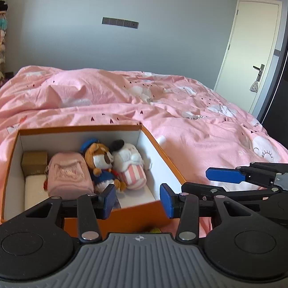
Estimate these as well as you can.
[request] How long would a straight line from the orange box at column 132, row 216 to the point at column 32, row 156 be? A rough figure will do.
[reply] 246 millimeters.
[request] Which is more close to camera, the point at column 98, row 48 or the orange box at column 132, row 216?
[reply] The orange box at column 132, row 216.
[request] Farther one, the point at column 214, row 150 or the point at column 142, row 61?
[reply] The point at column 142, row 61.
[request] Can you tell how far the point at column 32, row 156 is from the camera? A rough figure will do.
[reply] 297 millimeters.
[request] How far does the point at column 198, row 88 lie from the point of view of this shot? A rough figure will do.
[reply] 1307 millimeters.
